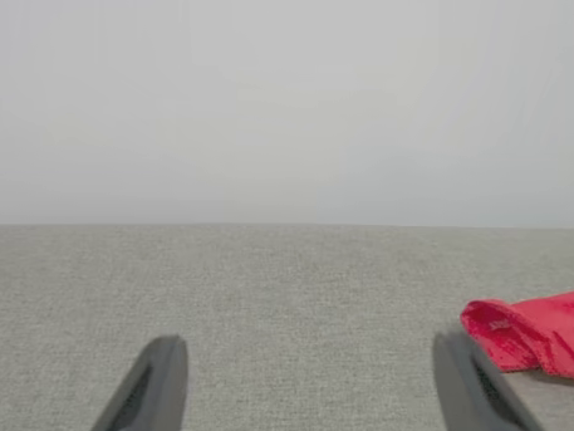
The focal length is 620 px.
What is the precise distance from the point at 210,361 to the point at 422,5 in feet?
1.31

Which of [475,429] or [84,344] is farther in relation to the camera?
[84,344]

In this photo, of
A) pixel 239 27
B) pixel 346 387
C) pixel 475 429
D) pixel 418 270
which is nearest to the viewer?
pixel 475 429

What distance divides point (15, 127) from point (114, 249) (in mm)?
234

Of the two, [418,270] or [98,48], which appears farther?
[98,48]

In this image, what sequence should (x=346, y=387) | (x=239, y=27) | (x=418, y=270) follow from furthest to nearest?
(x=239, y=27) > (x=418, y=270) > (x=346, y=387)

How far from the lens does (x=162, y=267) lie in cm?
40.7

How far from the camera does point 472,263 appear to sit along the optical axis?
16.15 inches

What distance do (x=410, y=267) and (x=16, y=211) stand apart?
415 millimetres

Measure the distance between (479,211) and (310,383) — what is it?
418mm

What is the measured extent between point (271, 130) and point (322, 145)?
0.05m

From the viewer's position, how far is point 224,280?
390 millimetres

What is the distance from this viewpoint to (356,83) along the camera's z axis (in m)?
0.59

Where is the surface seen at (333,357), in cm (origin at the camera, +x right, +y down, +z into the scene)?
(2.4, 7.4, 31.5)

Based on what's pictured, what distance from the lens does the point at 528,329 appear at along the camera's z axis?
299 mm

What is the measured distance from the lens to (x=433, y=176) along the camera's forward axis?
2.089 feet

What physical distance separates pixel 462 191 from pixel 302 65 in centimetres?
21.3

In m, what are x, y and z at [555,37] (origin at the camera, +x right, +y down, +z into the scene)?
(0.253, -0.167, 0.586)

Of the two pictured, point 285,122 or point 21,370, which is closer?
point 21,370

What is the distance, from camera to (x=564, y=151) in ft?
2.08

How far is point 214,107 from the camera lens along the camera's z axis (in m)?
0.59

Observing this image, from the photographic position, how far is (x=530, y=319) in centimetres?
29.9

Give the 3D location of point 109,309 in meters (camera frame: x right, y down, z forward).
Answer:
(-0.102, 0.055, 0.362)
